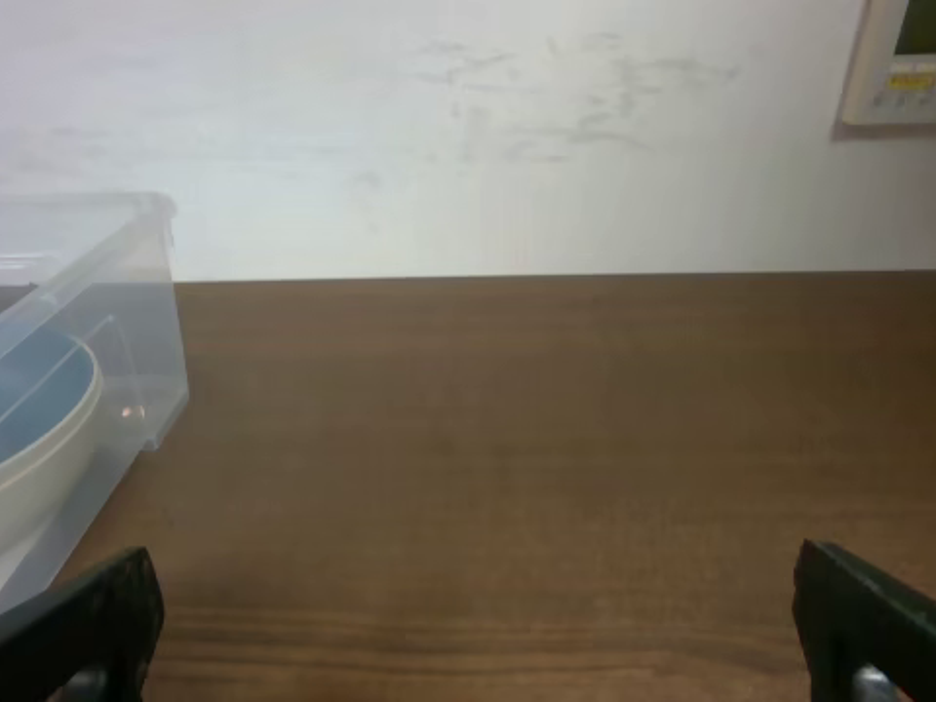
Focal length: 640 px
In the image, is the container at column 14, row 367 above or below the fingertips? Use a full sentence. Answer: The container at column 14, row 367 appears above the fingertips in the image.
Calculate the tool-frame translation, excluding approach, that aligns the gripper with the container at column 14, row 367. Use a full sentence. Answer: It's 7.2 inches to the left and 1.6 inches down in the gripper's frame.
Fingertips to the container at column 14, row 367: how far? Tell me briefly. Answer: Around 9.6 inches to the container.
